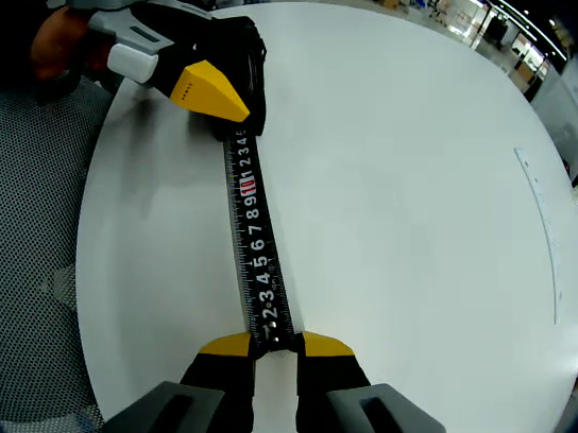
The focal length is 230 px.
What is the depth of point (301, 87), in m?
0.191
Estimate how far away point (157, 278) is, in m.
0.133
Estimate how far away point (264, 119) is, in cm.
15.5
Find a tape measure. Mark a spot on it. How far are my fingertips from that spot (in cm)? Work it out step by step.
Where the fingertips would meet: pixel (283, 323), depth ≈ 12.5 cm
Tape measure: pixel (258, 269), depth ≈ 11.9 cm
Forward = object depth - fingertip depth = 11.9 - 12.5 = -0.6 cm
Right of the fingertips ≈ -1.4 cm
Down from the fingertips ≈ -3.6 cm
Distance = √(forward² + right² + down²) = √((-0.6)² + (-1.4)² + (-3.6)²) = 3.9 cm
